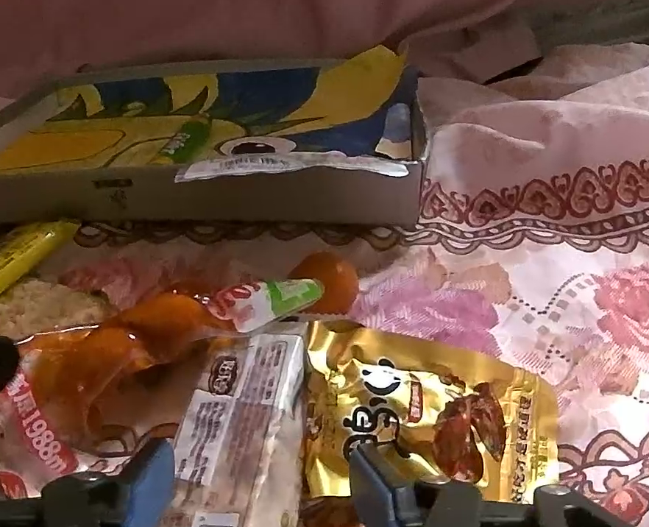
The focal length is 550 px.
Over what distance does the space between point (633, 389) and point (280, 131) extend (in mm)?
316

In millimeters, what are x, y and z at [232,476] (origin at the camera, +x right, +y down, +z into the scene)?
(-26, 62, 151)

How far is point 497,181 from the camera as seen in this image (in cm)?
32.9

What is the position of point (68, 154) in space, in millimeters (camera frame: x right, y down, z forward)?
(-206, -94, 412)

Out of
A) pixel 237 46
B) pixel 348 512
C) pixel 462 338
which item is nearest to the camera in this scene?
pixel 348 512

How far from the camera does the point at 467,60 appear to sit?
53.9 cm

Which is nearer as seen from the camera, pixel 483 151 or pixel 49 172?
pixel 49 172

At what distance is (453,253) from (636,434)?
14.3cm

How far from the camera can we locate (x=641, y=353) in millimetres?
222

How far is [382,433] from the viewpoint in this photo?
0.582ft

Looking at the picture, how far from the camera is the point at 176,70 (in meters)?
0.511

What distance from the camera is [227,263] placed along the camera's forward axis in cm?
28.7

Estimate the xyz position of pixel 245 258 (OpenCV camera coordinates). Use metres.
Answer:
(-0.042, -0.003, 0.289)

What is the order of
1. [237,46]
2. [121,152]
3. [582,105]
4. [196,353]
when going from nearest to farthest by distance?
[196,353] → [582,105] → [121,152] → [237,46]

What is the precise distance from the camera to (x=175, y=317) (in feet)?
0.676

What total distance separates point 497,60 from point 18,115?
481 mm

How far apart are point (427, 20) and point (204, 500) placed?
20.58 inches

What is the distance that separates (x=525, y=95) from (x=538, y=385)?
1.160 feet

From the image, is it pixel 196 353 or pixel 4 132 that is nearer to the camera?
pixel 196 353

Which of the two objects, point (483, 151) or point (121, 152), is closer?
point (483, 151)

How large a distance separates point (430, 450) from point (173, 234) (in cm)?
19.9

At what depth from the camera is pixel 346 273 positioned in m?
0.245

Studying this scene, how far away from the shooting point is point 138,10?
1.940ft
